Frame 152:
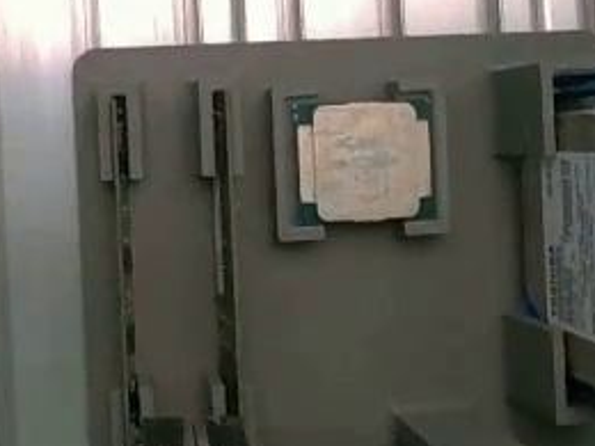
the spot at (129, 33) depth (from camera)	33.8 centimetres.
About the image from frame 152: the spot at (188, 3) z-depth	34.4 centimetres.
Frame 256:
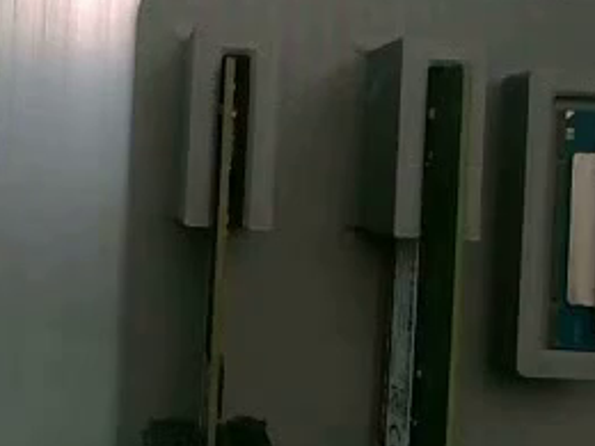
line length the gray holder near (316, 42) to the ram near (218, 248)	5.0 centimetres.
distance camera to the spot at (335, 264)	18.3 centimetres.
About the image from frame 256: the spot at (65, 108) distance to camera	17.5 centimetres.
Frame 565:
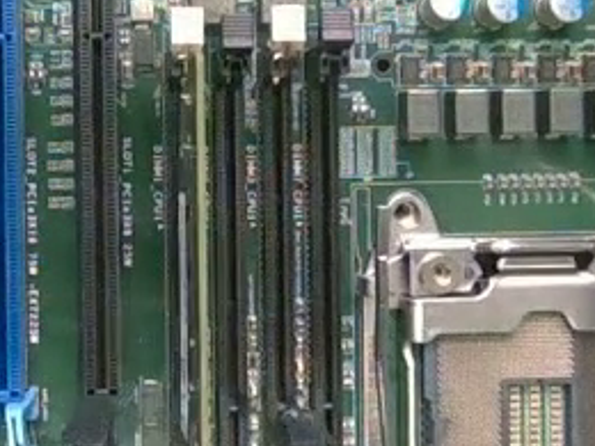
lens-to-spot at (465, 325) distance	20.4 centimetres.
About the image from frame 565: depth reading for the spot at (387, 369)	20.6 centimetres.
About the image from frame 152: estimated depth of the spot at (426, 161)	34.6 centimetres.
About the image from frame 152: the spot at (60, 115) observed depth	33.4 centimetres.
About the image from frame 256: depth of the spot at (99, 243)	17.8 centimetres.
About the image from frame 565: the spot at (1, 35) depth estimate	17.6 centimetres.
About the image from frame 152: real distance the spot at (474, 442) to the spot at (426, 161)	10.0 centimetres.
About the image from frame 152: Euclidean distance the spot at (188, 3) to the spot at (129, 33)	2.6 centimetres.
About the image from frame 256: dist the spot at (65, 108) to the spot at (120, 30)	1.9 centimetres.
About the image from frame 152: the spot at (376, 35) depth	35.7 centimetres.
